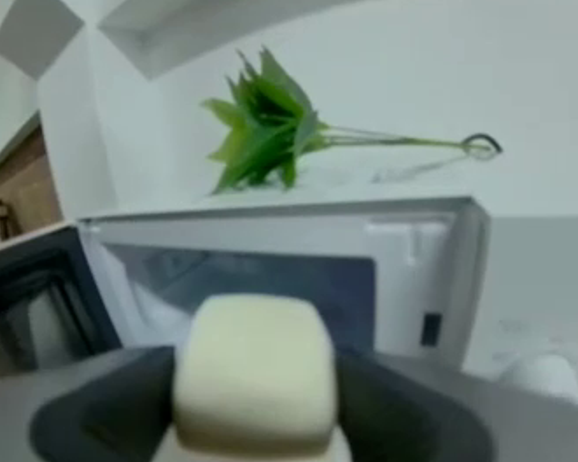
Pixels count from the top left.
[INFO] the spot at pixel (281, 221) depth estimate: 14.8 cm
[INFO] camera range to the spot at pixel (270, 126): 20.7 cm
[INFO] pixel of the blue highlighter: not found
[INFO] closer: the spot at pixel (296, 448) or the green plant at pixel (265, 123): the spot at pixel (296, 448)
